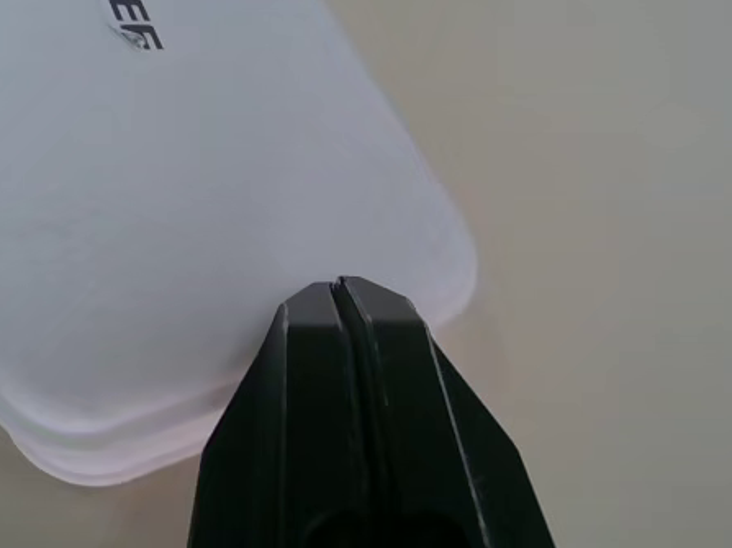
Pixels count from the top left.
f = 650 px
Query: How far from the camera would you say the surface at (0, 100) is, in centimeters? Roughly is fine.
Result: 10
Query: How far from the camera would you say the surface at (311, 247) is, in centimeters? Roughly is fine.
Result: 10
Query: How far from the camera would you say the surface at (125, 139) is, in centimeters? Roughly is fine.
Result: 10
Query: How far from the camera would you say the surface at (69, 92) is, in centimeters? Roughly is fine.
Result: 11
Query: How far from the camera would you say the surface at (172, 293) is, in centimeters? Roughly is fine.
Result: 9
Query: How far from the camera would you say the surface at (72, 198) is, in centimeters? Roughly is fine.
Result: 10
